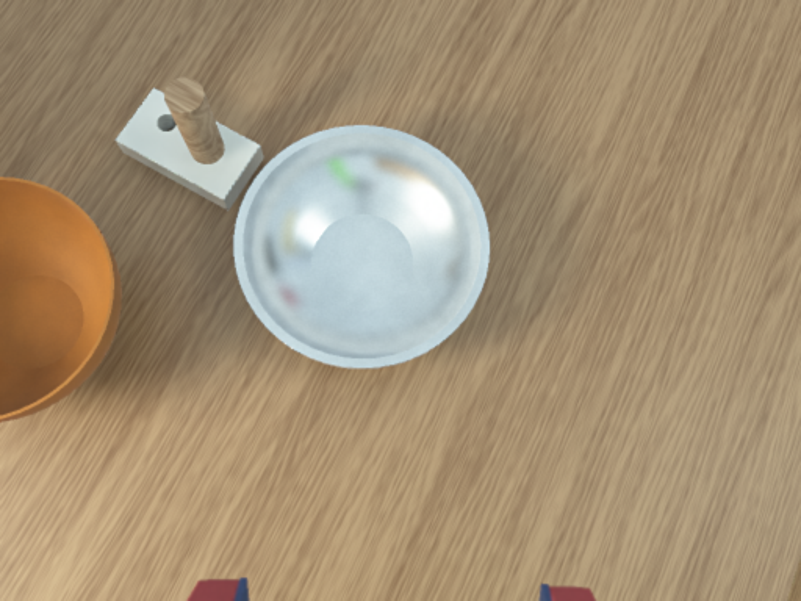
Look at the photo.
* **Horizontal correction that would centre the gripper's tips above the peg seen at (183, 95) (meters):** 0.199
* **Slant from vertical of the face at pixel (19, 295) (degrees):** 90
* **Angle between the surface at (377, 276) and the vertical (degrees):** 90
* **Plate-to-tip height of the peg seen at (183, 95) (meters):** 0.051
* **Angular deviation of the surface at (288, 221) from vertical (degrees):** 56
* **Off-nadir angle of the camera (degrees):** 15
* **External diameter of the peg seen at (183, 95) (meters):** 0.017
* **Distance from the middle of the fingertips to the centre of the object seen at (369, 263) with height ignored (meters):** 0.128
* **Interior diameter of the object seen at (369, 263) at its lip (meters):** 0.108
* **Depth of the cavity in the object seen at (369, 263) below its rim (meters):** 0.031
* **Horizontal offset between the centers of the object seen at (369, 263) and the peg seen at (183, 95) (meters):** 0.094
